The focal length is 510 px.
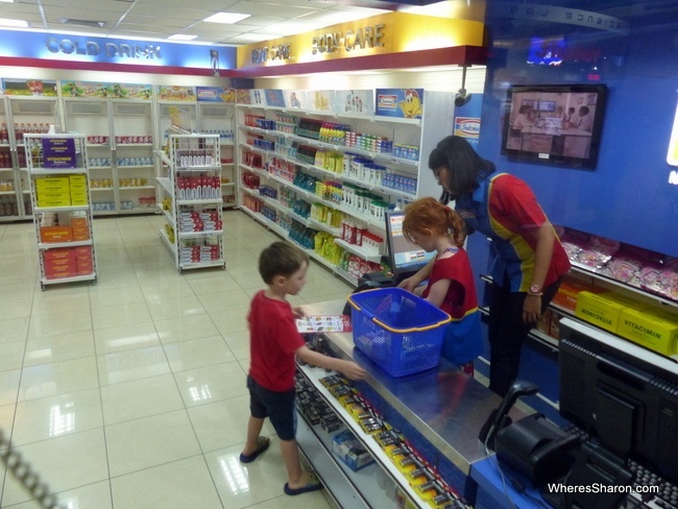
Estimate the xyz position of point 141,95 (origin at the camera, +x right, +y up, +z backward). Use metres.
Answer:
(-3.83, 3.08, -9.86)

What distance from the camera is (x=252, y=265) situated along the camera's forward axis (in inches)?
287

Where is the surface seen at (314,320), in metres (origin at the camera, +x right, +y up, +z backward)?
(-0.13, -0.35, -2.68)

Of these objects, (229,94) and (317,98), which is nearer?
(317,98)

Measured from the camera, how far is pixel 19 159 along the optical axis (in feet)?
30.1

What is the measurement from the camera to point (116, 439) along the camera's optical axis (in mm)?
3441

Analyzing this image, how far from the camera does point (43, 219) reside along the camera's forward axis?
20.1ft

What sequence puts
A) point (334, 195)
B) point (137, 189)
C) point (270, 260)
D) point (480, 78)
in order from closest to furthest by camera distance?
point (270, 260)
point (480, 78)
point (334, 195)
point (137, 189)

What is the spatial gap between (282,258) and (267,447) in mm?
1552

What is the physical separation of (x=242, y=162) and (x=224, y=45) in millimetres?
2671

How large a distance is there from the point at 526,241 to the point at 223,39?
8.32 meters

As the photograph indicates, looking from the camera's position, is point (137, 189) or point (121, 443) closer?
point (121, 443)

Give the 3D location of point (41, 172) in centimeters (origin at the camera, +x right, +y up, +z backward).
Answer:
(-334, 92, -571)

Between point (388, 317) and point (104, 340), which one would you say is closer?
point (388, 317)

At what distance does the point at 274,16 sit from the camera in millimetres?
6723

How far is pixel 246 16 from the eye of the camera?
688 cm

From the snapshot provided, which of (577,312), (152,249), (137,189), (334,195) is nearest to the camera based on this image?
(577,312)

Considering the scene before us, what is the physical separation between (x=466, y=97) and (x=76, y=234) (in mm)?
4721

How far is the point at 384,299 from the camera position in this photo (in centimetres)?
277

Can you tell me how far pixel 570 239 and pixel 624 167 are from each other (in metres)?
0.69

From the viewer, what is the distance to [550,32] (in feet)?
11.5

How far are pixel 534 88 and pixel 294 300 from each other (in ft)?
11.5

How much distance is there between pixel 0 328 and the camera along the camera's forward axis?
16.7 feet
